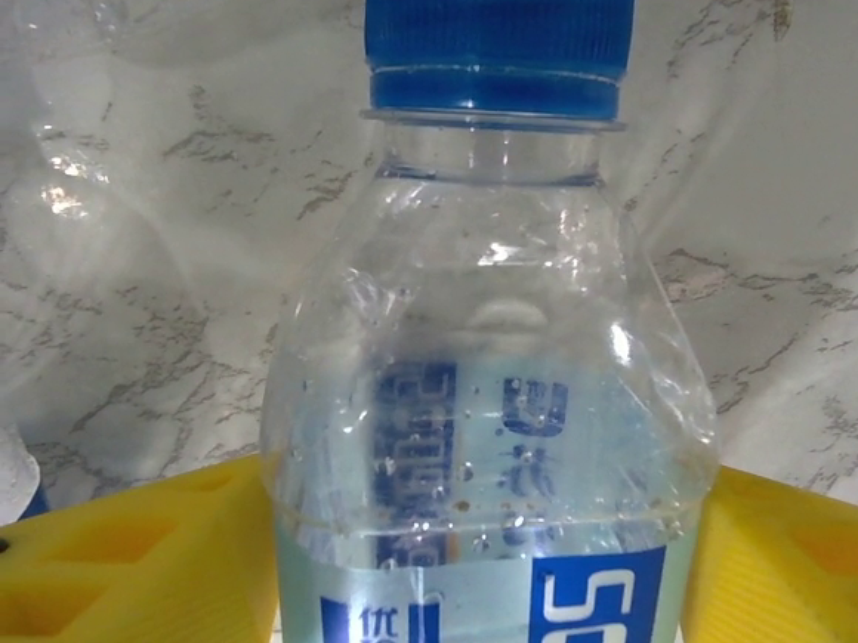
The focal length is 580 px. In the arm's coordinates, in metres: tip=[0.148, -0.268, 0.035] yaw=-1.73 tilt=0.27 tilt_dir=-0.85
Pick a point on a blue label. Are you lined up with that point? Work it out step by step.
Blue label: pixel (593, 603)
Where the gripper would land: (477, 486)
Offset right in the image ~ 0.010 m
Offset up in the image ~ 0.000 m
Image right, in the arm's axes = (cos(yaw), sin(yaw)) = (cos(-1.73), sin(-1.73)) = (-0.159, -0.987)
Image up, in the arm's axes = (-sin(yaw), cos(yaw)) = (0.987, -0.159)
Move = offset right * image right + offset up * image up = 0.010 * (-0.159, -0.987) + 0.000 * (0.987, -0.159) = (-0.002, -0.010) m
Target = tip + move = (0.148, -0.268) + (-0.002, -0.010) = (0.146, -0.278) m
Distance to move = sqrt((-0.002)**2 + (-0.010)**2) = 0.010 m
Lined up (within 0.02 m)? 0.010 < 0.02, so yes
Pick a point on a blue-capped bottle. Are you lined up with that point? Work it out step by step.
Blue-capped bottle: pixel (491, 448)
Where the gripper would land: (477, 486)
Offset right in the image ~ -0.002 m
Offset up in the image ~ 0.019 m
Image right, in the arm's axes = (cos(yaw), sin(yaw)) = (cos(-1.73), sin(-1.73)) = (-0.159, -0.987)
Image up, in the arm's axes = (-sin(yaw), cos(yaw)) = (0.987, -0.159)
Move = offset right * image right + offset up * image up = -0.002 * (-0.159, -0.987) + 0.019 * (0.987, -0.159) = (0.019, -0.001) m
Target = tip + move = (0.148, -0.268) + (0.019, -0.001) = (0.167, -0.269) m
Distance to move = sqrt(0.019**2 + (-0.001)**2) = 0.019 m
Lined up (within 0.02 m)? 0.019 < 0.02, so yes
